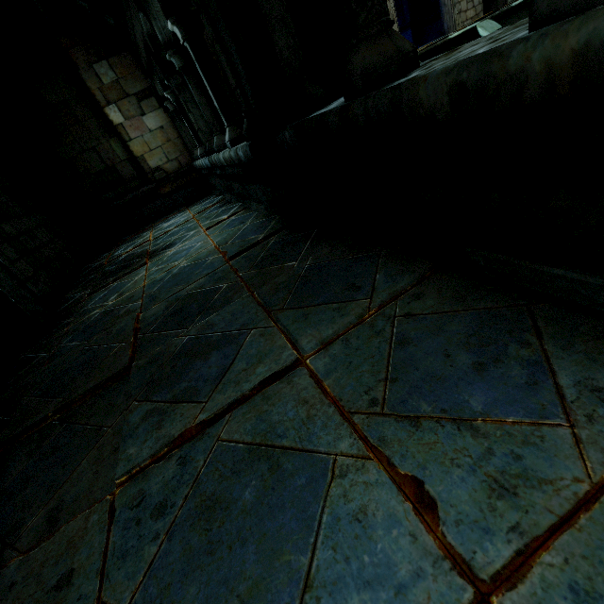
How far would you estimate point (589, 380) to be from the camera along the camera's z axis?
0.90 meters

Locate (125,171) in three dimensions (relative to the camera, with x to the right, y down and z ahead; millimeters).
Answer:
(-4528, -3363, 7770)

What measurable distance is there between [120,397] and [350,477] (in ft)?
5.34

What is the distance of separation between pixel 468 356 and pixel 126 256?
6246mm

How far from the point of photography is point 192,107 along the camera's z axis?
491 centimetres

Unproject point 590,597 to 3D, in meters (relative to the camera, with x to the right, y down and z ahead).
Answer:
(0.57, 0.58, 0.59)

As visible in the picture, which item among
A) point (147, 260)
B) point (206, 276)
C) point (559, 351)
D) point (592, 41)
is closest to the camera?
point (592, 41)

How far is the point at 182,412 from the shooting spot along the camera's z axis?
57.7 inches

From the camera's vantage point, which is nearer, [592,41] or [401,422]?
[592,41]

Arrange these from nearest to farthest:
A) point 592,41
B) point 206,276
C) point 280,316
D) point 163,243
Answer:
point 592,41
point 280,316
point 206,276
point 163,243

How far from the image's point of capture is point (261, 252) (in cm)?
292

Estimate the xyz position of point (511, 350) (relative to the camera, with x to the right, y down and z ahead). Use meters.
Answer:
(0.74, 0.17, 1.07)

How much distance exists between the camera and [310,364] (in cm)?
143

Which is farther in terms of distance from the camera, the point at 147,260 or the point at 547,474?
the point at 147,260

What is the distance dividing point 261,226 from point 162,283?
1.30 meters

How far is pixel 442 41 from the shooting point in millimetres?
9570

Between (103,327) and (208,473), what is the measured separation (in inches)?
99.0

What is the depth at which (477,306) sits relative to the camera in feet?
4.26

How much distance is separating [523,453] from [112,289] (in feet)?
15.3

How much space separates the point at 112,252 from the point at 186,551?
7.19 meters

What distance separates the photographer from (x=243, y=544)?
3.03ft

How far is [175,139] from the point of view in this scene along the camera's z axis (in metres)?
7.74

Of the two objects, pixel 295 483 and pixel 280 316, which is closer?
pixel 295 483
